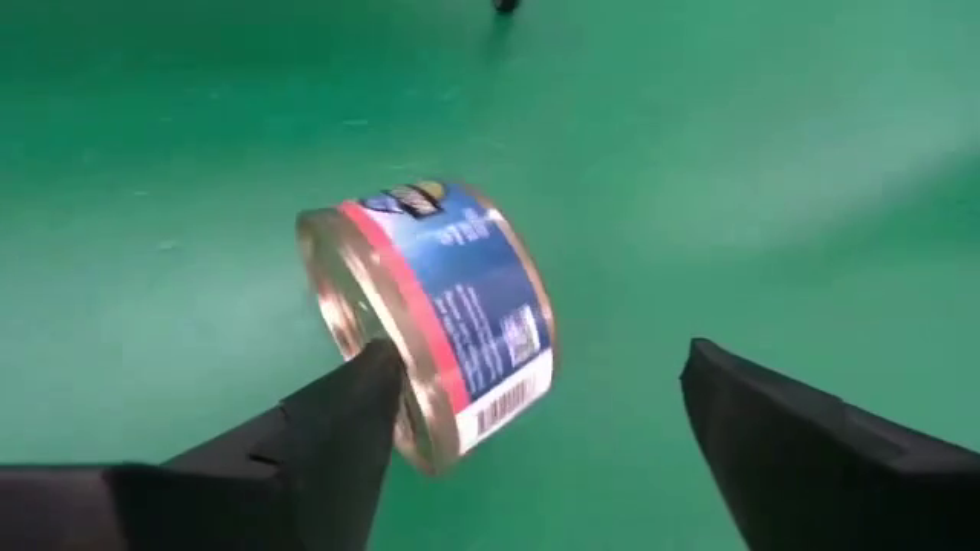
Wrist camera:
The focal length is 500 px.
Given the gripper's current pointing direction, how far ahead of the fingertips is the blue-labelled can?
I'd say 0.9 centimeters.

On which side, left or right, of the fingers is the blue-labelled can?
The answer is left.

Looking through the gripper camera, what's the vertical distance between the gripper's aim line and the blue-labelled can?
You need 0.9 centimeters up.

